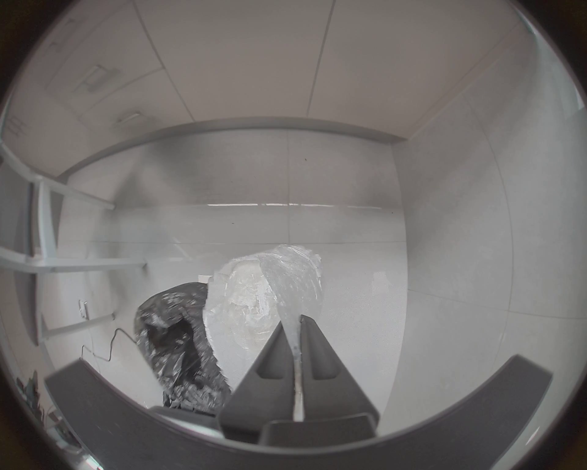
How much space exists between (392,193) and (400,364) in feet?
2.47

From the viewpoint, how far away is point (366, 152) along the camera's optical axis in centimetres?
58.4

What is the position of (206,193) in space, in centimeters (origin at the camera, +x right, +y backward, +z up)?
(-30.5, -50.5, 14.7)

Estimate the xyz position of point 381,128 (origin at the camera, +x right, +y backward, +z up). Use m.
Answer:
(0.318, -0.457, 0.382)

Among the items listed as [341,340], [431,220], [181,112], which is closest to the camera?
[181,112]

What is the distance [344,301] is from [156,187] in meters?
0.83

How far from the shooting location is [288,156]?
1.794 ft

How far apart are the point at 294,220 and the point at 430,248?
486 mm

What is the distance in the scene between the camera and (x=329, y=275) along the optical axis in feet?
1.70

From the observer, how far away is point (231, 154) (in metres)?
0.53

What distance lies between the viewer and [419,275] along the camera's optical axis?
486mm

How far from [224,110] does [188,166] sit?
10.06 inches

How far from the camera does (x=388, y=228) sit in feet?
1.83

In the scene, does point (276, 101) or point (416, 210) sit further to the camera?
point (416, 210)

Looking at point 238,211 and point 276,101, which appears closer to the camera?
point 276,101

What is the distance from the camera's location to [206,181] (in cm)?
50.9

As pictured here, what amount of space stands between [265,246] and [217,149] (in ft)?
1.36

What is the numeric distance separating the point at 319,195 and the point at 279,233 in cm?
19.0

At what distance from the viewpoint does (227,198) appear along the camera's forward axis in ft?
1.68

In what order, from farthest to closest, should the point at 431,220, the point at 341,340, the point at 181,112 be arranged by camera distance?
the point at 341,340, the point at 431,220, the point at 181,112

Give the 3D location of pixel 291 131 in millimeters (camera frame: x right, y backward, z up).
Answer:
(-7, -560, 412)

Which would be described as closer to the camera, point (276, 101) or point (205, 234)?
point (276, 101)

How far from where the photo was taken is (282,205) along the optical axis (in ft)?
1.73
